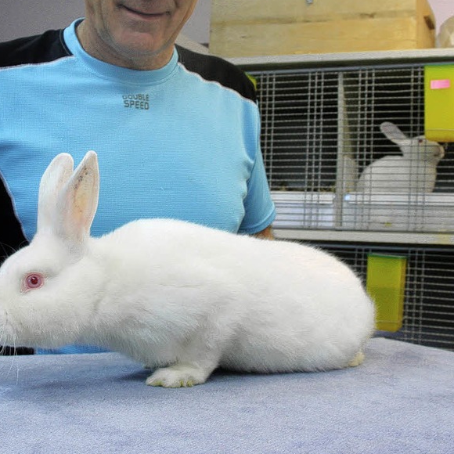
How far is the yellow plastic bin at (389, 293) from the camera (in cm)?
252.1
